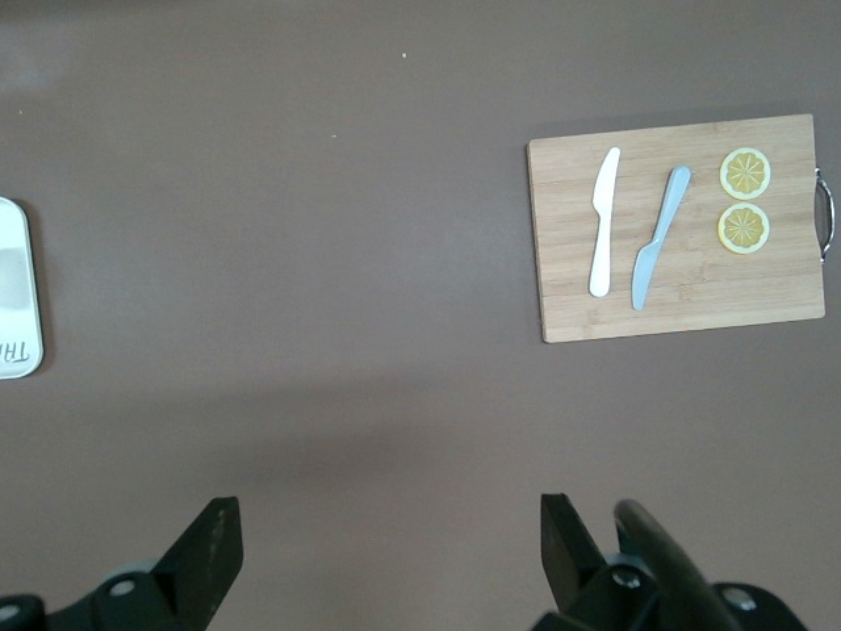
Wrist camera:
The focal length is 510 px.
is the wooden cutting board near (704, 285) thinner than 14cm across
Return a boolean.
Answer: False
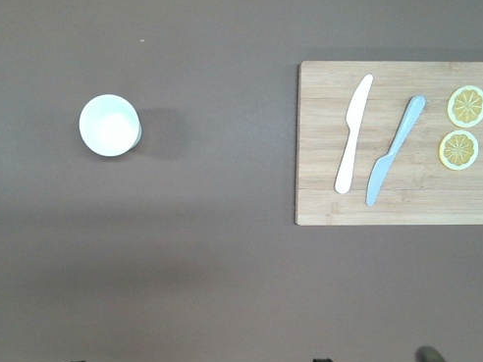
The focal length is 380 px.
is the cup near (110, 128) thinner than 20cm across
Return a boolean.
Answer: True
